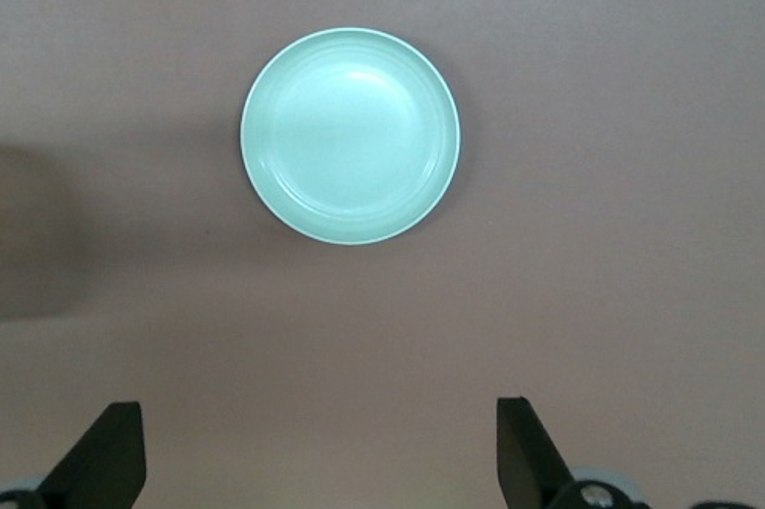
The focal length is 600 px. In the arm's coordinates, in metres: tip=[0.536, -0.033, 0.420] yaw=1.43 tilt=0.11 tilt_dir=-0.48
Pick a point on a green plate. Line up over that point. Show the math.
Green plate: pixel (348, 135)
Where the gripper would land: (371, 140)
Error right in the image ≈ -0.021 m
Error up in the image ≈ 0.005 m
Image right, in the arm's axes = (cos(yaw), sin(yaw)) = (cos(1.43), sin(1.43)) = (0.140, 0.990)
Image up, in the arm's axes = (-sin(yaw), cos(yaw)) = (-0.990, 0.140)
Move = error right × image right + error up × image up = -0.021 × (0.140, 0.990) + 0.005 × (-0.990, 0.140) = (-0.008, -0.020) m
Target = tip + move = (0.536, -0.033) + (-0.008, -0.020) = (0.528, -0.053) m
Distance to move = √((-0.008)² + (-0.020)²) = 0.022 m
Lined up before the move (within 0.02 m)? 0.022 ≥ 0.02, so no
